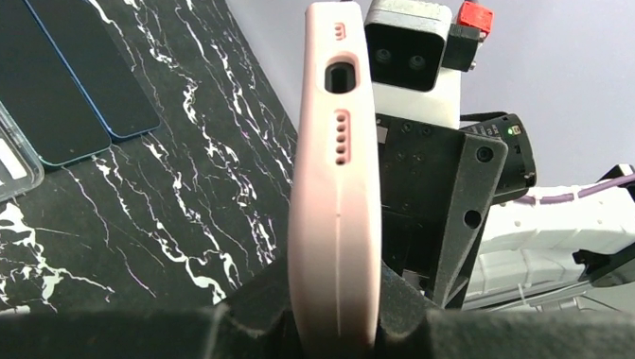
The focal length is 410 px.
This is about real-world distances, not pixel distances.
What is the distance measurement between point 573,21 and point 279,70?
47.3 cm

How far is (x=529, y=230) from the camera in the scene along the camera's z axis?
1.182ft

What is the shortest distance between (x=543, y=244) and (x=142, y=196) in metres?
0.391

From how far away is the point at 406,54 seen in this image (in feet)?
0.677

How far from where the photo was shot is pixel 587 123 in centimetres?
63.3

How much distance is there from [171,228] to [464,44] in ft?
1.030

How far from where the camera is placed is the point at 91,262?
0.320 metres

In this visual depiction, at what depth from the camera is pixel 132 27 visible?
0.464m

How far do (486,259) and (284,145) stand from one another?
0.359 metres

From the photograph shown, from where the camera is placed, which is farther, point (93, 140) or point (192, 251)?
point (192, 251)

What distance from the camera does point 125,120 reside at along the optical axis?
1.294 ft

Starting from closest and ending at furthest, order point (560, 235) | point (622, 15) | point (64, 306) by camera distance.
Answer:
1. point (64, 306)
2. point (560, 235)
3. point (622, 15)

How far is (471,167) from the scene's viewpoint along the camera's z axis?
0.194m

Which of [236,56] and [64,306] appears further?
[236,56]

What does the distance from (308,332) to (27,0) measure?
0.416 meters

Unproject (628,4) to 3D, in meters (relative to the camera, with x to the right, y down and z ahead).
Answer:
(0.443, -0.250, 0.557)

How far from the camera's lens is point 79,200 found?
33.0 centimetres

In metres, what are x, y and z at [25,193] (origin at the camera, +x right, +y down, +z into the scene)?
(-0.206, 0.010, 0.298)

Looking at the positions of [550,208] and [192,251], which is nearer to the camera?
[550,208]

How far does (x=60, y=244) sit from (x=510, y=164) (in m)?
0.327

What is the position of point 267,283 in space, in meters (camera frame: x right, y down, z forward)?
(-0.011, 0.024, 0.094)

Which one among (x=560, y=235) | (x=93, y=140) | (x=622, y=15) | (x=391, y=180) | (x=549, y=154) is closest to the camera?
(x=391, y=180)

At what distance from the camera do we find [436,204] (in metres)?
0.208
